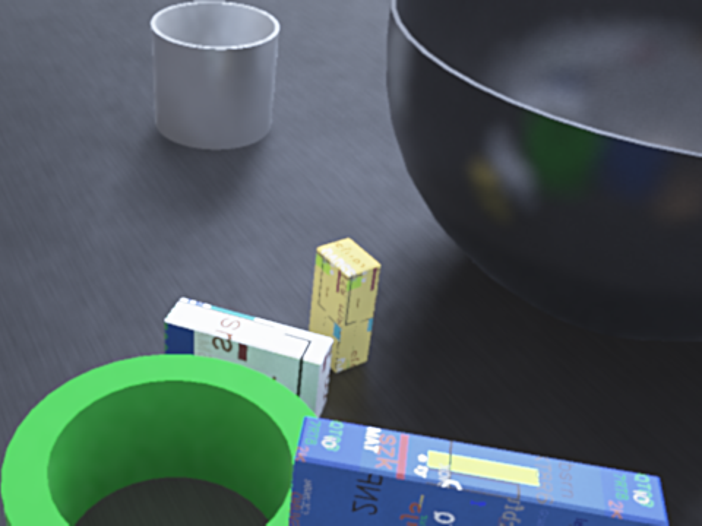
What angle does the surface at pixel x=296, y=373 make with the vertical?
About 0°
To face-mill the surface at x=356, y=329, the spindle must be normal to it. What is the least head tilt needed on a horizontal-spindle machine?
About 0°
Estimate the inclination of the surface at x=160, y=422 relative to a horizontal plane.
About 90°
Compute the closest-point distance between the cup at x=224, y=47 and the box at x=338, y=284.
About 179 mm
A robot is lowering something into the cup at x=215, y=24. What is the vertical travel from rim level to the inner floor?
About 61 mm
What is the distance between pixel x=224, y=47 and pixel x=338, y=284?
About 201 mm
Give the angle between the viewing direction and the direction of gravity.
About 56°
